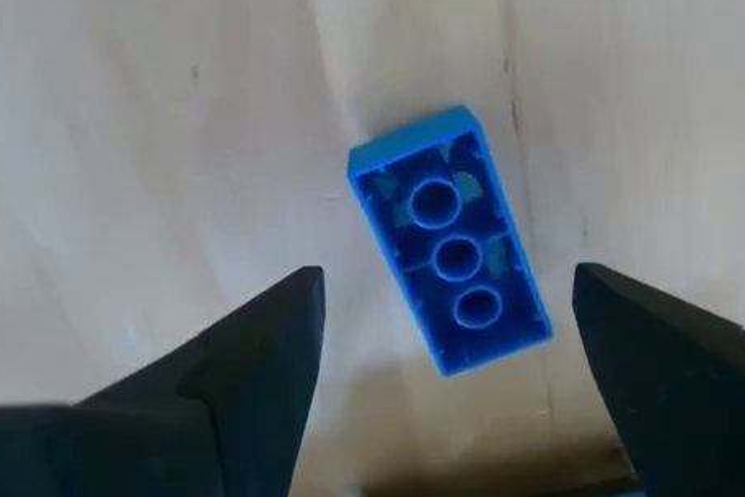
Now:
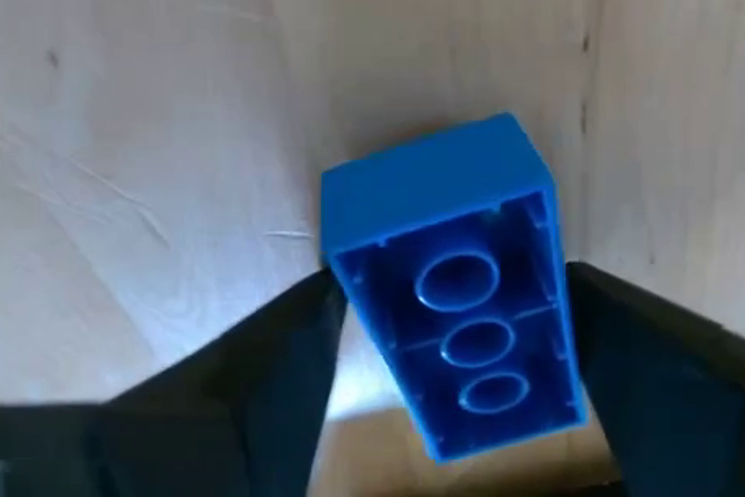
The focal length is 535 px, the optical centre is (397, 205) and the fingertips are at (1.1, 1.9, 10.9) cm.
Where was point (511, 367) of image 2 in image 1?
[485, 282]
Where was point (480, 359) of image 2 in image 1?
[461, 274]
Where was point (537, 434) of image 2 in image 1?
[515, 351]
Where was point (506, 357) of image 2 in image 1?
[480, 271]
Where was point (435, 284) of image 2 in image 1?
[421, 208]
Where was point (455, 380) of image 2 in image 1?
[447, 294]
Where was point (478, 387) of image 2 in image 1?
[464, 300]
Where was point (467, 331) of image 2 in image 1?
[447, 247]
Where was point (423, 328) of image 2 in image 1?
[418, 253]
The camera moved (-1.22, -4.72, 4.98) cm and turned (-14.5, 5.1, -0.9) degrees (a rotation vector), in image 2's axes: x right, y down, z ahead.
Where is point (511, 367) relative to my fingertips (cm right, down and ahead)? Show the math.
Same point in image 1: (485, 282)
Lens distortion: small
Corrected for the turn = (485, 282) rotated by (14.5, -5.1, 0.9) degrees = (436, 147)
Shift in y = 147 − 367 = -220 px
Pixels from centre = 147 − 205 = -58 px
Depth = (focal length × move down − pixels from centre × move ahead) / shift = (535 × (-4.72) − (-58) × 4.98) / (-220) = (-2525.2 − (-288.84)) / (-220) = -2236.36 / (-220) = 10.2 cm
Right of the camera = (x − centre x) × depth / focal length = (511 − 397) × 10.2 / 535 = 2.2 cm
Down from the camera = (y − centre y) × depth / focal length = (367 − 205) × 10.2 / 535 = 3.1 cm
Offset = (right, down, depth) − fingertips = (2.2, 3.1, 10.2) − (1.1, 1.9, 10.9) = (1.1, 1.2, -0.7) cm
Between the fingers? yes
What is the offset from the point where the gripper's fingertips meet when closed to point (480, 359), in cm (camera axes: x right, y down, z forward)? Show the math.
Same point in image 1: (461, 274)
Lens distortion: small
Corrected for the turn = (461, 274) rotated by (14.5, -5.1, 0.9) degrees = (413, 138)
Shift in y = 138 − 359 = -221 px
Pixels from centre = 138 − 205 = -67 px
Depth = (focal length × move down − pixels from centre × move ahead) / shift = (535 × (-4.72) − (-67) × 4.98) / (-221) = (-2525.2 − (-333.66)) / (-221) = -2191.54 / (-221) = 9.9 cm
Right of the camera = (x − centre x) × depth / focal length = (480 − 397) × 9.9 / 535 = 1.5 cm
Down from the camera = (y − centre y) × depth / focal length = (359 − 205) × 9.9 / 535 = 2.8 cm
Offset = (right, down, depth) − fingertips = (1.5, 2.8, 9.9) − (1.1, 1.9, 10.9) = (0.4, 0.9, -1.0) cm
Between the fingers? yes
